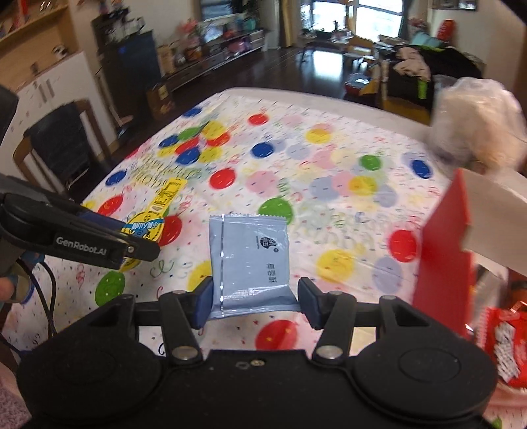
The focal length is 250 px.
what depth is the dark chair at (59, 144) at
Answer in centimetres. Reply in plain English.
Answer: In this image, the depth of the dark chair at (59, 144) is roughly 76.8cm.
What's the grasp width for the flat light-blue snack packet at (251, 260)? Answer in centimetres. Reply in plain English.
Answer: The flat light-blue snack packet at (251, 260) measures 4.8cm across.
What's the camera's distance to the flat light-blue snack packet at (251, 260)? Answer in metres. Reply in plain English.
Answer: Relative to the camera, the flat light-blue snack packet at (251, 260) sits at a depth of 0.148m.
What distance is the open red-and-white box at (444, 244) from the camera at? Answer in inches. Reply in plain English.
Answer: Looking through the camera, the open red-and-white box at (444, 244) is about 7.4in away.
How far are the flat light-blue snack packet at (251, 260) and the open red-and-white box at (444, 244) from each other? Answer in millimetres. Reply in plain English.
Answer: The open red-and-white box at (444, 244) lies at a distance from the flat light-blue snack packet at (251, 260) of about 189mm.
